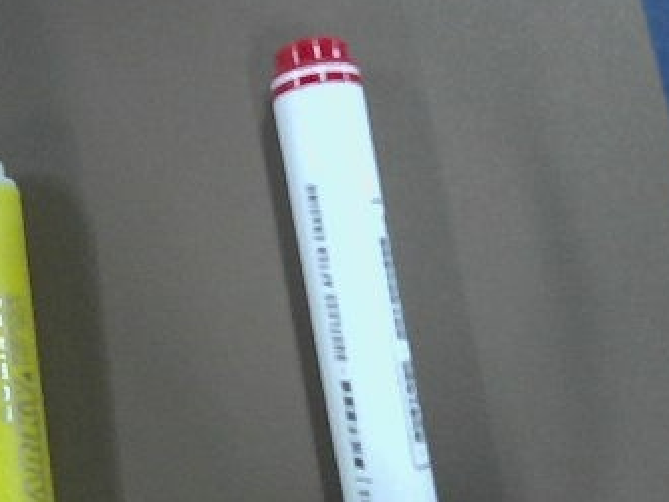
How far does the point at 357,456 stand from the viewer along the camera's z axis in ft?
0.49

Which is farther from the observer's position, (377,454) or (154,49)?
(154,49)

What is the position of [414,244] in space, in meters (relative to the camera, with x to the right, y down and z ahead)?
(0.014, -0.001, 0.166)

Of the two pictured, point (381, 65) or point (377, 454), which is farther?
point (381, 65)

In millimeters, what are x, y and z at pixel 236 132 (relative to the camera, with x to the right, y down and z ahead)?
(-18, -22, 169)

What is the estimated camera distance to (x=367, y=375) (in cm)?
15.0

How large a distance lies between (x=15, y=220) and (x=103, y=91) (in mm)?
29

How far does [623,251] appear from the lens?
0.536 ft

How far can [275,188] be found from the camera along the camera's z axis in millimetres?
168

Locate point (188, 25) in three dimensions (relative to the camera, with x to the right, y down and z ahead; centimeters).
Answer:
(-2.7, -4.1, 17.2)

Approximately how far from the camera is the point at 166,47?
0.17 m

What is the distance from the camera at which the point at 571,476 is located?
0.525ft

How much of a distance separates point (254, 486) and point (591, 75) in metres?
0.09

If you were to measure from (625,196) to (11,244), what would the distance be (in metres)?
0.11

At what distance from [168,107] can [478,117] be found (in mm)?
56

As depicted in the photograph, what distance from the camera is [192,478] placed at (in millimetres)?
163

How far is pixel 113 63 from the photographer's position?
17.2 cm

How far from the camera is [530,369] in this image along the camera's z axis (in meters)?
0.16

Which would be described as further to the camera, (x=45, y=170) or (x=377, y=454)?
(x=45, y=170)

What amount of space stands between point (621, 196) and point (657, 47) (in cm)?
2.8
